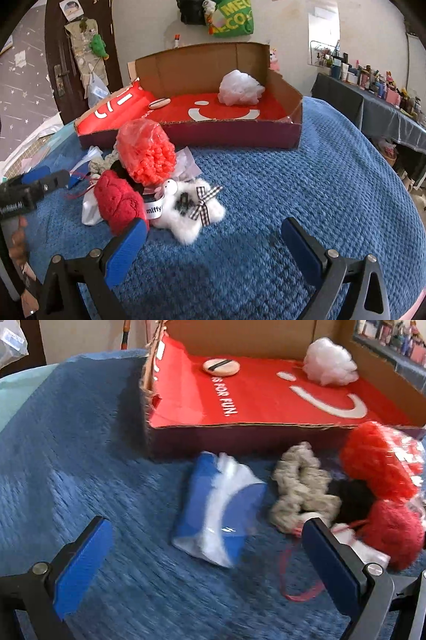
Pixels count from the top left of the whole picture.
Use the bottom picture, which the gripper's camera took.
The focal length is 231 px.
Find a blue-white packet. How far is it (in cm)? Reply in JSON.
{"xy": [219, 509], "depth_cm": 14.0}
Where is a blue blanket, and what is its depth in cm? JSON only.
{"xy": [95, 457], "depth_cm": 17.9}
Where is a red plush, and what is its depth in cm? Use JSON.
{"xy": [392, 533], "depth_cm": 10.7}
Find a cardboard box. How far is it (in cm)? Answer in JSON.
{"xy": [282, 439], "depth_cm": 17.6}
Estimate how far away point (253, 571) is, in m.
0.122
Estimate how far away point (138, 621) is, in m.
0.094
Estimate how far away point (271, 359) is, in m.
0.388
